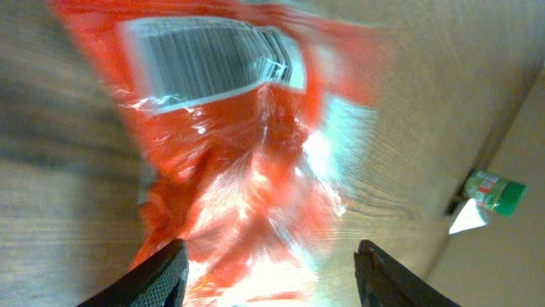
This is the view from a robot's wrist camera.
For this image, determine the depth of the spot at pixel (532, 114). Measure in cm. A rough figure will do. 66
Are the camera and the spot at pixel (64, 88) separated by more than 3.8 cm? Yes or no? yes
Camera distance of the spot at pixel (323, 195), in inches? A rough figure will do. 8
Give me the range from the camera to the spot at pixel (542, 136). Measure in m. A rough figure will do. 0.65
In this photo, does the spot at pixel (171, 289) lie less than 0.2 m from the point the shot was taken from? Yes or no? yes
